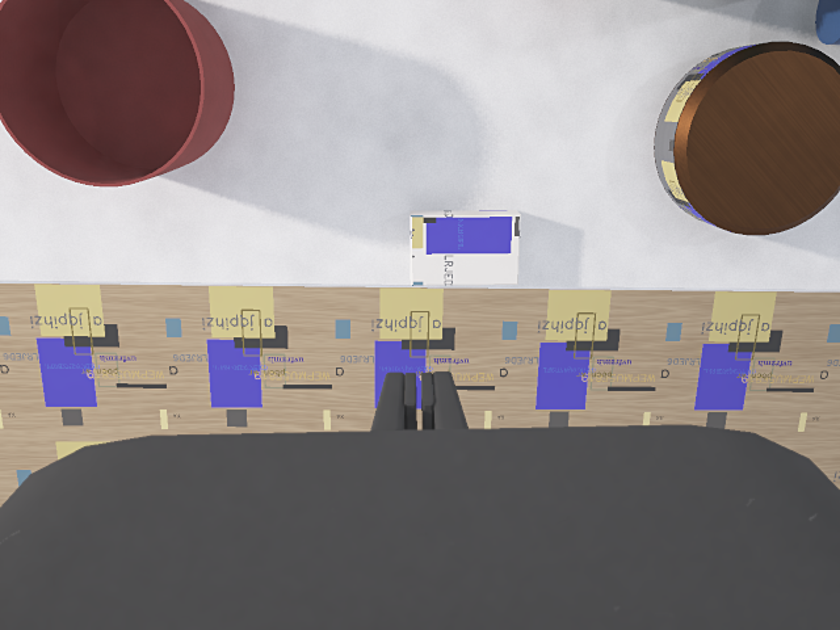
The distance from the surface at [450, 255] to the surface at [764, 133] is 0.150 m.
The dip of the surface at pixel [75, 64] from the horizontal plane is 0 degrees.
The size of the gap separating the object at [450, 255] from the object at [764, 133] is 0.071 m.
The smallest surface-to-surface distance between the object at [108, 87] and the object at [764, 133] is 0.201 m.
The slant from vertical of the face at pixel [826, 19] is 0 degrees.
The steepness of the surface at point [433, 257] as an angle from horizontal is 0 degrees.
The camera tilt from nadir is 17 degrees.
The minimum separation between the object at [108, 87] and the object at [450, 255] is 0.096 m.
